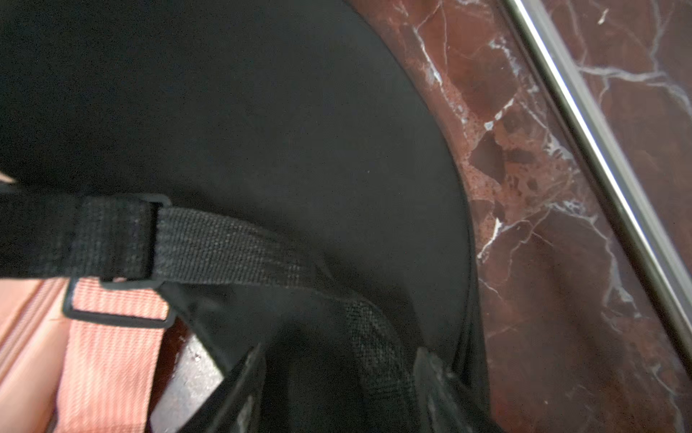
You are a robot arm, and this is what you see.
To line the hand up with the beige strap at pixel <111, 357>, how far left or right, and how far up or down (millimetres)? 114 millimetres left, then 25 millimetres down
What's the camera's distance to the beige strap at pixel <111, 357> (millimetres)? 122 millimetres
